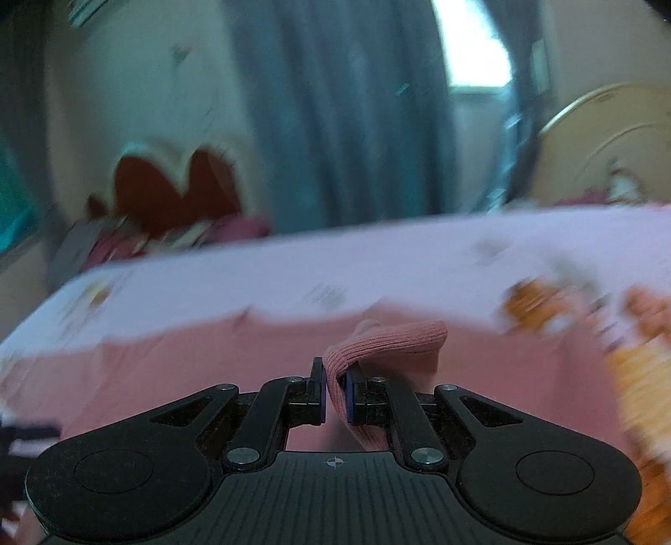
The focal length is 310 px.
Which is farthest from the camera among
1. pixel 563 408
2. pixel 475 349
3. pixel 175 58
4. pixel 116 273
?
pixel 175 58

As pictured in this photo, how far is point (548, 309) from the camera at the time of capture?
27.4 centimetres

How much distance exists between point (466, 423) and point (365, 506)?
0.036 metres

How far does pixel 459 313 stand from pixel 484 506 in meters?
0.284

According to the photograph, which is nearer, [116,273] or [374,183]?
[116,273]

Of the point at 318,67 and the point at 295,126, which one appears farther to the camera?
the point at 295,126

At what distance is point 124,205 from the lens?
1.568m

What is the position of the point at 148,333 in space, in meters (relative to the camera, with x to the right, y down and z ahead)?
(-0.263, 0.064, 0.392)

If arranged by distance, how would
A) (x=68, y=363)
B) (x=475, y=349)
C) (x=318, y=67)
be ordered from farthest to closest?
1. (x=318, y=67)
2. (x=68, y=363)
3. (x=475, y=349)

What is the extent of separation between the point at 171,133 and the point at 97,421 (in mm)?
1563

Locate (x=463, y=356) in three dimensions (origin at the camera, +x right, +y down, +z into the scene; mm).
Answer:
(116, 58, 252)

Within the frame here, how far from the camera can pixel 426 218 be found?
1225 mm

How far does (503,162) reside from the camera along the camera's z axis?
104.9cm

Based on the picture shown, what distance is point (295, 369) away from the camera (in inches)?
11.21

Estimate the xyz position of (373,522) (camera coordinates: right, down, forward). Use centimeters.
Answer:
(0.7, 3.8, 4.0)

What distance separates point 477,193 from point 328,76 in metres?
0.774

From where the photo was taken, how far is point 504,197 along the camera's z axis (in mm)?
1054

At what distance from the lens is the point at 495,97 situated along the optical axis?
0.973 metres

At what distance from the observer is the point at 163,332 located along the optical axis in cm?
38.8

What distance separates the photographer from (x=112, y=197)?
1559 mm

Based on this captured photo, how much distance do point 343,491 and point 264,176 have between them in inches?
54.57

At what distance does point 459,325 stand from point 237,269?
355 mm

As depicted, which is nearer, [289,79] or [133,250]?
[289,79]
